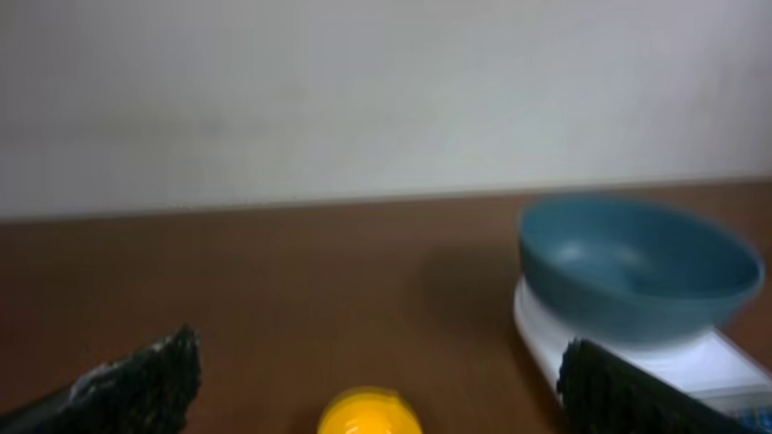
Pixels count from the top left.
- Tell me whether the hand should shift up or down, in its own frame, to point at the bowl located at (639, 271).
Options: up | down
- down
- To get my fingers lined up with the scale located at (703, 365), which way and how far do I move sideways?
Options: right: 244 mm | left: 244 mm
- right: 244 mm
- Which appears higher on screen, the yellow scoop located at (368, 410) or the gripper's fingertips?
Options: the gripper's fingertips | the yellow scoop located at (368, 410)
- the gripper's fingertips
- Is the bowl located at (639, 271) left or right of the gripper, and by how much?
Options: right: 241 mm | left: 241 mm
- right: 241 mm
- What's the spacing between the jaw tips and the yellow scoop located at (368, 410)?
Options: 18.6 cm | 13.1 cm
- 18.6 cm
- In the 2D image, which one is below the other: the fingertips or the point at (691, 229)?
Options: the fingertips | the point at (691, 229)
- the fingertips
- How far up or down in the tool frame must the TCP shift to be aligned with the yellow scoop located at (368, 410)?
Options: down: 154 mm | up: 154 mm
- down: 154 mm
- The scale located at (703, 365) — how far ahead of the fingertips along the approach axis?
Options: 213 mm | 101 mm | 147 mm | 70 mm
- 147 mm
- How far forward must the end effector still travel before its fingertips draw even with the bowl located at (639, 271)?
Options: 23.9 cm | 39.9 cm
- 23.9 cm
